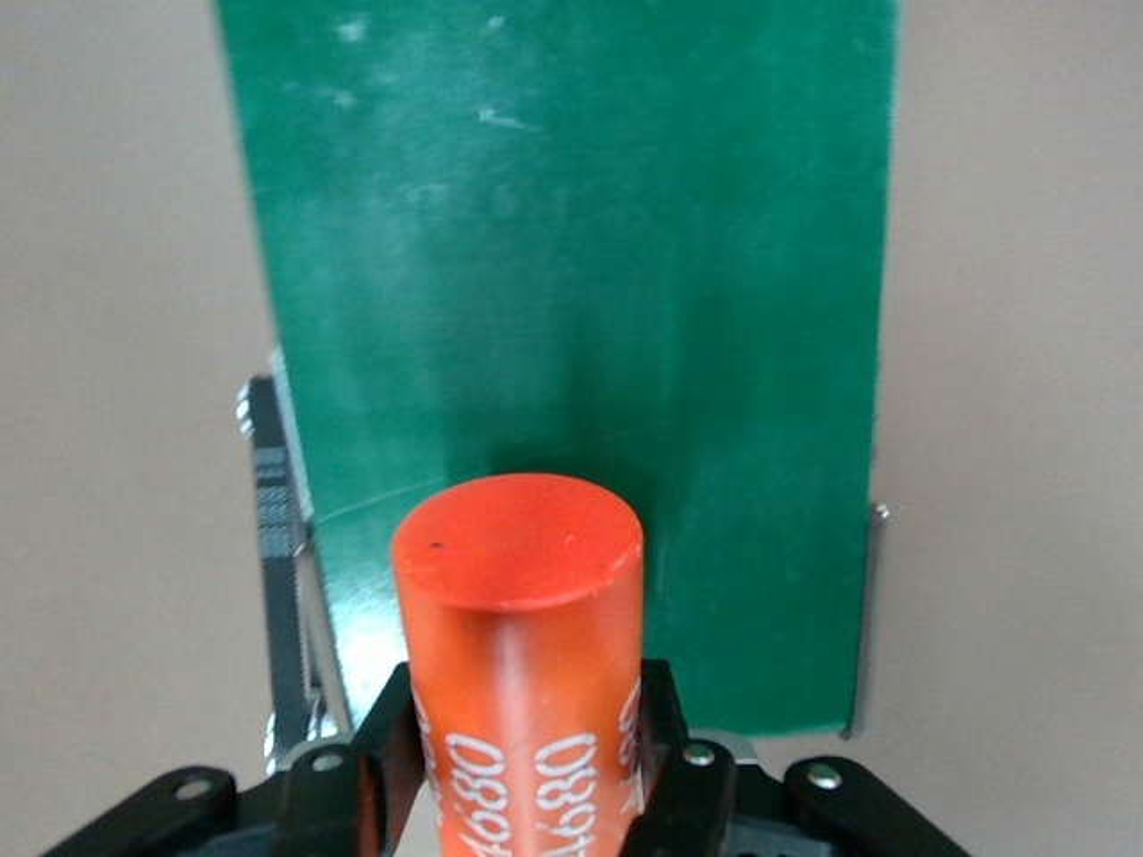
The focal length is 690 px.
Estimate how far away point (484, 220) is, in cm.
16.2
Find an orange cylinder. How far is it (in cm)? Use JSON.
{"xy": [518, 570], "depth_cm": 11.5}
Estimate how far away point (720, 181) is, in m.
0.160
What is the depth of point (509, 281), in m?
0.167
